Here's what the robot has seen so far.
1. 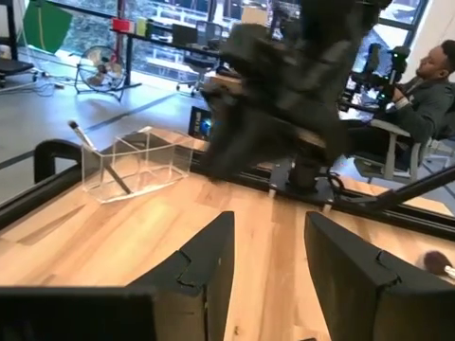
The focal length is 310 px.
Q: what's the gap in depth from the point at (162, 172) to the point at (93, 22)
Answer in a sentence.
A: Behind the point at (162, 172), at a greater camera distance, sits the point at (93, 22), by 3.65 meters.
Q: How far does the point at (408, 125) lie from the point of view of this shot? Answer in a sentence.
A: Along the camera's viewing axis, the point at (408, 125) is 1.80 meters out.
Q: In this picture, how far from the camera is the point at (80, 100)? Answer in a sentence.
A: Seen from the camera, the point at (80, 100) lies at a depth of 3.64 meters.
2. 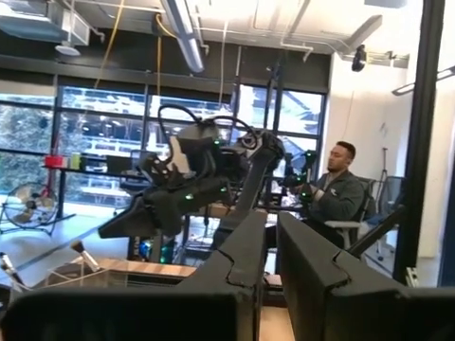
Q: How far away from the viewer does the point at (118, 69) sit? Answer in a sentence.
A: The point at (118, 69) lies at roughly 4.39 meters from the camera.
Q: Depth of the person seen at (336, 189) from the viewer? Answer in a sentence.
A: The distance between the camera and the person seen at (336, 189) comes out to 2.15 meters.
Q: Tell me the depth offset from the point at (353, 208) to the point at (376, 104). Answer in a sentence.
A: Subtracting the depth of the point at (353, 208) from that of the point at (376, 104) gives 1.88 meters.
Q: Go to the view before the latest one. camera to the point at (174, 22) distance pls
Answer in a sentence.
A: The depth of the point at (174, 22) is 3.79 meters.
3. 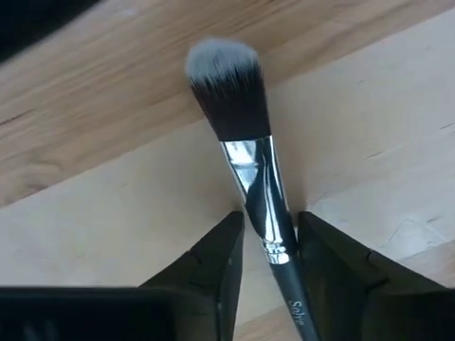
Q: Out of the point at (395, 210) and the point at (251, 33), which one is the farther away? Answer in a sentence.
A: Between the point at (395, 210) and the point at (251, 33), the one lying at greater depth is the point at (395, 210).
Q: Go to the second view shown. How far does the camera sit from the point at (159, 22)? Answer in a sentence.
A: Along the camera's viewing axis, the point at (159, 22) is 4.08 meters out.
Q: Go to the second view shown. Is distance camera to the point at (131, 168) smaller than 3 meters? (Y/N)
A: N.
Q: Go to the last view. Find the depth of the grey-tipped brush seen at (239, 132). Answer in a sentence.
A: By my estimate, the grey-tipped brush seen at (239, 132) is 0.08 meters from the camera.
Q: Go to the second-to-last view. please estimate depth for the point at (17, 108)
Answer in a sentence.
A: The point at (17, 108) has a depth from the camera of 4.38 meters.
